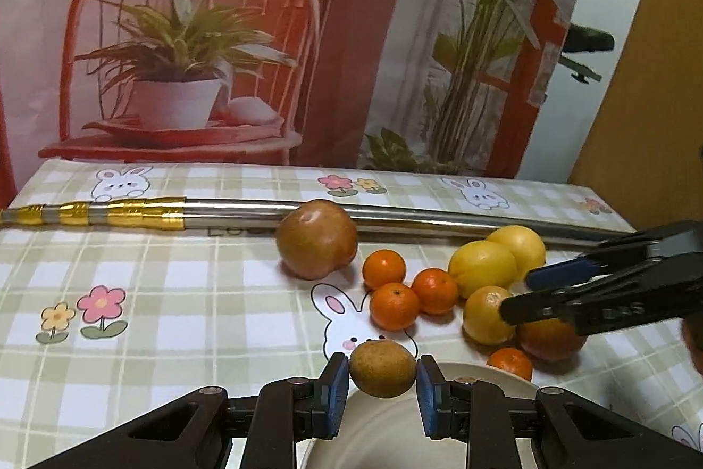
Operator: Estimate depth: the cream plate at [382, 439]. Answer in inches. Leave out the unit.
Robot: 9
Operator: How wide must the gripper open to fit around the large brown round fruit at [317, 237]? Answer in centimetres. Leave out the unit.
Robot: 6
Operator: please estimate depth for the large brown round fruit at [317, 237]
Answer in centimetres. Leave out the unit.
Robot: 30
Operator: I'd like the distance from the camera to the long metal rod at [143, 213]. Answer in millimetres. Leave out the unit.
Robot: 316
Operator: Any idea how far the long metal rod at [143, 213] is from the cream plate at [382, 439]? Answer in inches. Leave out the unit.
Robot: 11
